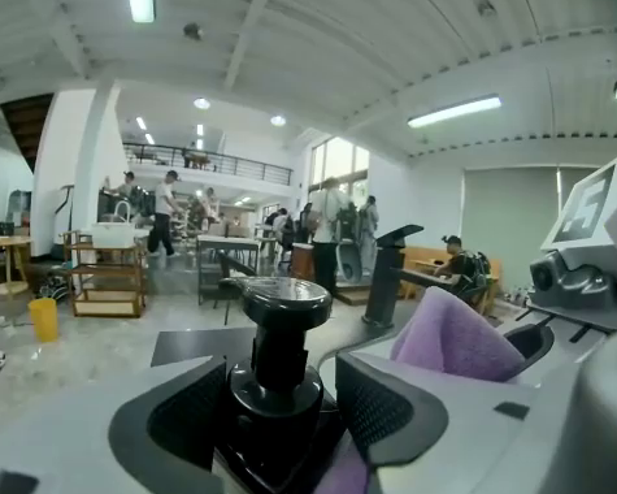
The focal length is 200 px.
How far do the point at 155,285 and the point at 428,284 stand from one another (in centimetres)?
267.2

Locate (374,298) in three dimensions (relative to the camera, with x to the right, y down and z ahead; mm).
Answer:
(137, 103, 393)

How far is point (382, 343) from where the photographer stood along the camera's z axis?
317 mm

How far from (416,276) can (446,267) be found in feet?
8.95

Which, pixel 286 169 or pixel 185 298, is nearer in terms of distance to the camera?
pixel 185 298

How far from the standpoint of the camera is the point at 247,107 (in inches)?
94.38

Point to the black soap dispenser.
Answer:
(287, 304)

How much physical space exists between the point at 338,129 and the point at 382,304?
10.949 feet

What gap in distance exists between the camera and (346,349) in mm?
281

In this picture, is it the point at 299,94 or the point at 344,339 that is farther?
the point at 299,94

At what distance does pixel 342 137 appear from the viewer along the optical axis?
316.4 centimetres

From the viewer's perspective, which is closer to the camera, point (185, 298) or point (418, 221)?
point (185, 298)

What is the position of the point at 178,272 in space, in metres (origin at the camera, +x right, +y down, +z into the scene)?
(-1.618, 0.307, 2.126)

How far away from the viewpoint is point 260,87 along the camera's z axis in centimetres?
227.5

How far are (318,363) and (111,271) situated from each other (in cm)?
221.9

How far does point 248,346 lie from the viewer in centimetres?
23.7

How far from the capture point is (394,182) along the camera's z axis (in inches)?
176.92

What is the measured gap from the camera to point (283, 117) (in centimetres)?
266.0
